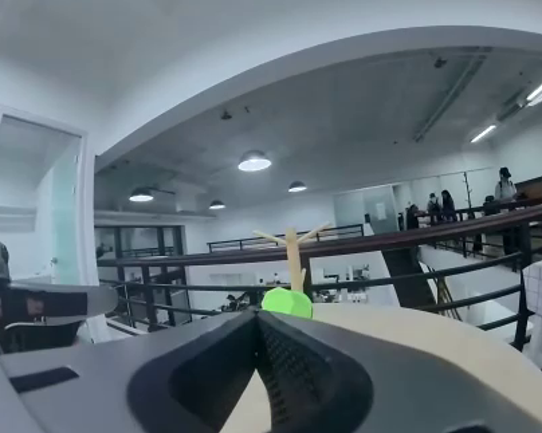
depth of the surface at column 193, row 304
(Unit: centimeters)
601
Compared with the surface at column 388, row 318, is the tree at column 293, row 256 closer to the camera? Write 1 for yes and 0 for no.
1
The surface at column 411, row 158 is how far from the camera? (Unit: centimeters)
496
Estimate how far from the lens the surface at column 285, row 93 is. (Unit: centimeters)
312
